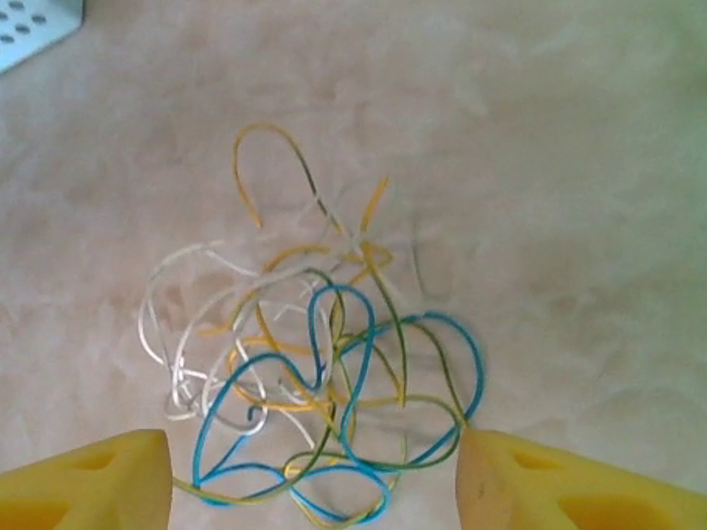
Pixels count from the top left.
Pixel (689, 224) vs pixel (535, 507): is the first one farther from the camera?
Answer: Yes.
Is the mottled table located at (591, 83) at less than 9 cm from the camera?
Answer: No.
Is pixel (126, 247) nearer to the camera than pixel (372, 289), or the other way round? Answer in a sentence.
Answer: When pixel (372, 289) and pixel (126, 247) are compared by distance to the camera, the closer is pixel (372, 289).
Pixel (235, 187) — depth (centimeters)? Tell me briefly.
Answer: Pixel (235, 187) sits 28.1 cm from the camera.
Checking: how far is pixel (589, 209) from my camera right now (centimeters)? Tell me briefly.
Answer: Looking through the camera, pixel (589, 209) is about 21.1 cm away.
